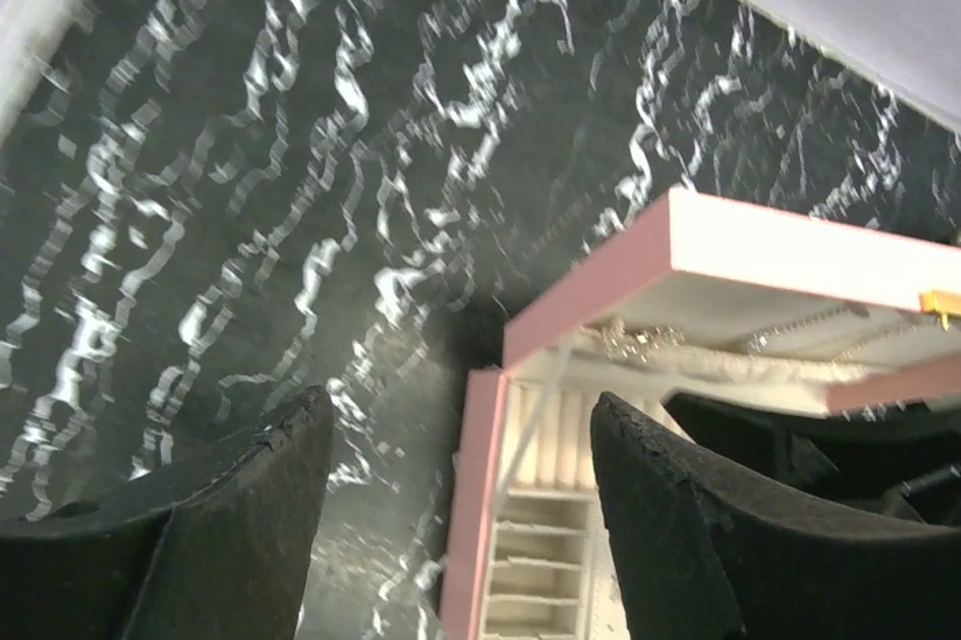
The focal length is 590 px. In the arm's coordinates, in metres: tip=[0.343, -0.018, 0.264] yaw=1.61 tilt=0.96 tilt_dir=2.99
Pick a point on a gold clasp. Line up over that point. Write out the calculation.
Gold clasp: at (943, 303)
Spot straight below the gripper: (368, 381)
Error right in the picture ≈ 0.174 m
Error up in the picture ≈ 0.030 m
Picture right, in the arm's axes = (cos(yaw), sin(yaw)) = (cos(1.61), sin(1.61)) = (-0.039, 0.999)
Picture up, in the arm's axes = (-sin(yaw), cos(yaw)) = (-0.999, -0.039)
Move = error right · picture right + error up · picture up = 0.174 · (-0.039, 0.999) + 0.030 · (-0.999, -0.039) = (-0.037, 0.173) m
Goal = tip + move = (0.343, -0.018) + (-0.037, 0.173) = (0.306, 0.155) m
Distance to move = √((-0.037)² + 0.173²) = 0.177 m
Lined up already (within 0.02 m)? 0.177 ≥ 0.02, so no
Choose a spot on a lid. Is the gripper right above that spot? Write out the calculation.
Lid: at (806, 299)
Spot straight below the gripper: (368, 381)
Error right in the picture ≈ 0.135 m
Error up in the picture ≈ 0.033 m
Picture right, in the arm's axes = (cos(yaw), sin(yaw)) = (cos(1.61), sin(1.61)) = (-0.039, 0.999)
Picture up, in the arm's axes = (-sin(yaw), cos(yaw)) = (-0.999, -0.039)
Move = error right · picture right + error up · picture up = 0.135 · (-0.039, 0.999) + 0.033 · (-0.999, -0.039) = (-0.038, 0.134) m
Goal = tip + move = (0.343, -0.018) + (-0.038, 0.134) = (0.305, 0.116) m
Distance to move = √((-0.038)² + 0.134²) = 0.139 m
Lined up (within 0.02 m)? 0.139 ≥ 0.02, so no
